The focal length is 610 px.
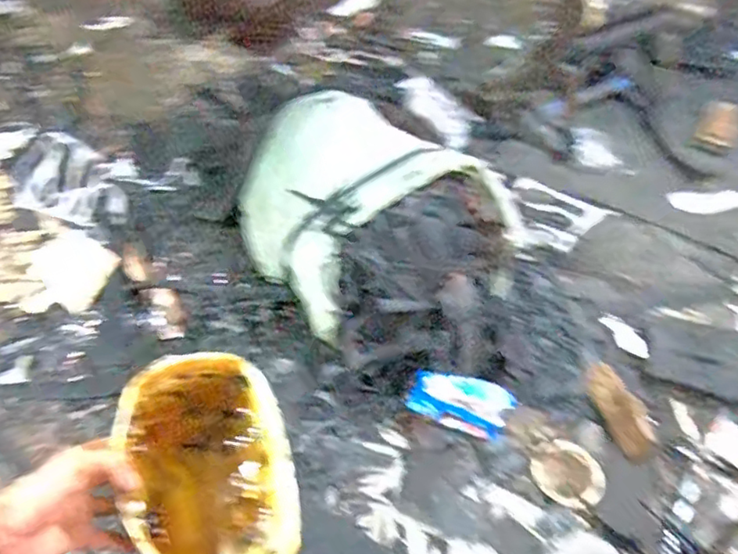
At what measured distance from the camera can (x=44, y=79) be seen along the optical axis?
2119mm

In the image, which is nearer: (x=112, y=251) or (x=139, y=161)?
(x=112, y=251)

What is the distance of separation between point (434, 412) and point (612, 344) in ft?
1.750

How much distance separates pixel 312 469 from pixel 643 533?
702mm

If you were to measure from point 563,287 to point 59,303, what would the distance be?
4.289 feet

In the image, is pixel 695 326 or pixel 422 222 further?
pixel 695 326

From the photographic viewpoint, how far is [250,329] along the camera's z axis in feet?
4.900

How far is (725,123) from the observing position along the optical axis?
200.3 centimetres

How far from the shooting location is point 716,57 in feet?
6.506

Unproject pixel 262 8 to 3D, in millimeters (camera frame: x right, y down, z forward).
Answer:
(-413, -1037, 2369)

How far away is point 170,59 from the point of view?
2244mm

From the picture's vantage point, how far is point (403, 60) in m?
2.259

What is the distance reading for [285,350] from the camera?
1.444 m

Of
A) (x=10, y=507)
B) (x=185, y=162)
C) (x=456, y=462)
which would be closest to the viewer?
(x=10, y=507)

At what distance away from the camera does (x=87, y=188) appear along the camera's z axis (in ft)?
5.751

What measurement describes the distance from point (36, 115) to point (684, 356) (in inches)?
83.67

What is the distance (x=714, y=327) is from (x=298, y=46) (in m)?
1.680

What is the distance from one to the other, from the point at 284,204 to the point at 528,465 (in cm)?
84.7

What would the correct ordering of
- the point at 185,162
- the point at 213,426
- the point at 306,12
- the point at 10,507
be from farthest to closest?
the point at 306,12 → the point at 185,162 → the point at 213,426 → the point at 10,507

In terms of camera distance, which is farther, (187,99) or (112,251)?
(187,99)

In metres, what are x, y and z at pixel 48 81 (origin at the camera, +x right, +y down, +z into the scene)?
(-1.107, -0.674, 2.114)

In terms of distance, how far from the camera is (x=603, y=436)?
1.399m

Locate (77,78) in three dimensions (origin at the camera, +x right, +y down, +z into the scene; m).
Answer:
(-1.035, -0.705, 2.174)
